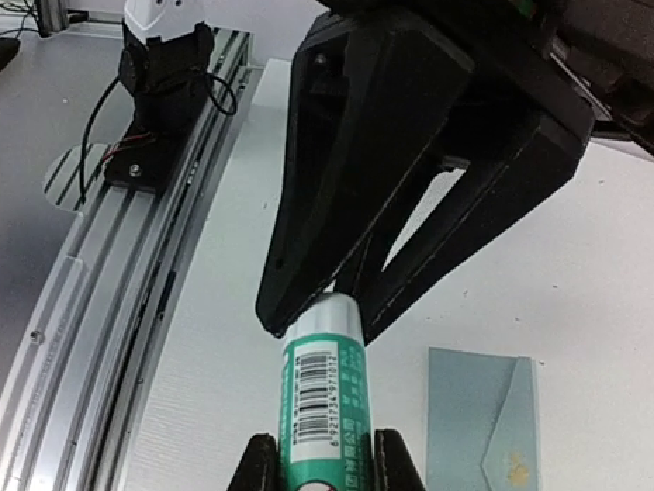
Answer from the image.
Could you figure out which of point (169, 116) and point (543, 7) is farther away?
point (169, 116)
Can you tell how far the envelope at (480, 435) is from the camera in cm?
39.7
What is the true 3D distance from the envelope at (480, 435) to point (608, 127) in cm?
35.1
Which is closer: point (519, 213), point (521, 270)?
point (519, 213)
How far away from the viewer does point (100, 215) sit in cm?
44.5
